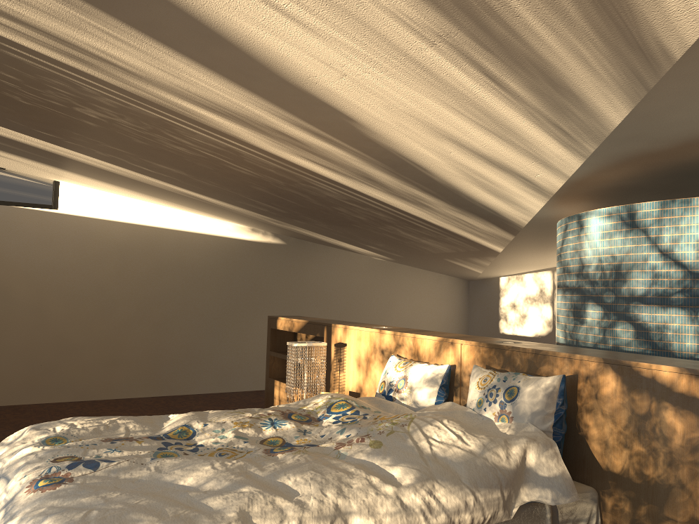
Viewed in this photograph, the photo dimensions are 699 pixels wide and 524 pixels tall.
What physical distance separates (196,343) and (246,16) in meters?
5.39

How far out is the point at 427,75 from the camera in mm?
2607

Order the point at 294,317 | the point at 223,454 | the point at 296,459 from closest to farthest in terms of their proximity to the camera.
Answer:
1. the point at 296,459
2. the point at 223,454
3. the point at 294,317

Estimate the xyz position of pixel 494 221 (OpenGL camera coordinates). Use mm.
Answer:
(1201, 334, -5056)

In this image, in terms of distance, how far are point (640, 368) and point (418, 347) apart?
1.50m

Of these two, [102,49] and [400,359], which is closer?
[102,49]

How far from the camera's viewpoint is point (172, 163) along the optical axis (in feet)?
16.5

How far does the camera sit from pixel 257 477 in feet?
6.78

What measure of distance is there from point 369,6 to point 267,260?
18.7ft

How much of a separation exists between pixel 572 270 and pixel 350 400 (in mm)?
1646

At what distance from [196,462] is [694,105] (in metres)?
2.42

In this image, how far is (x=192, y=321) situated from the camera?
7.25 metres

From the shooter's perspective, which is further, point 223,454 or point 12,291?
point 12,291

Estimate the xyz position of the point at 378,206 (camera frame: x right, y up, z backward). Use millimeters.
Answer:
(247, 470, -5274)

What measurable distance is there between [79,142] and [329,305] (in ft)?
12.9

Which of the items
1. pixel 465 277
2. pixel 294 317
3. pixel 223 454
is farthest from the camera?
pixel 465 277

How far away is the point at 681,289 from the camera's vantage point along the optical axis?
3.01 metres

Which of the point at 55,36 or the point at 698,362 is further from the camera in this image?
the point at 55,36

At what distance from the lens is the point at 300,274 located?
7.88 metres

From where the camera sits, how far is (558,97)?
2575 mm

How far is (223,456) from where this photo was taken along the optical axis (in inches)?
94.3

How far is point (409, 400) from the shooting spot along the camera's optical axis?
10.7 feet

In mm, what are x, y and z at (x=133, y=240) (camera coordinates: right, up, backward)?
(-2355, 236, -6989)
